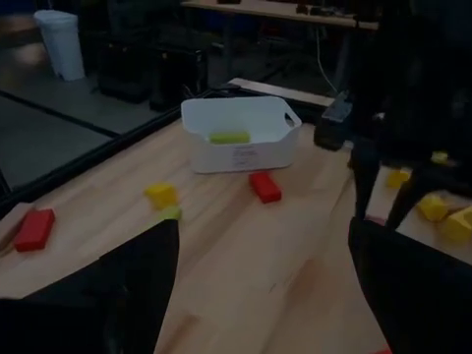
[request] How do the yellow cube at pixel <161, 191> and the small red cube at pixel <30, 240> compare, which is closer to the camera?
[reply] small red cube
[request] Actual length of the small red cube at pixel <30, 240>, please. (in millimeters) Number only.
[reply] 58
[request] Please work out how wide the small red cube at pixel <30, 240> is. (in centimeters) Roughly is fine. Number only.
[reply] 4
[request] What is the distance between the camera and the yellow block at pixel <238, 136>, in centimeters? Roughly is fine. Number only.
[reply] 58
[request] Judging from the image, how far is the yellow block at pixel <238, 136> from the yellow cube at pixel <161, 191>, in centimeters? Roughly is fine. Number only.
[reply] 19
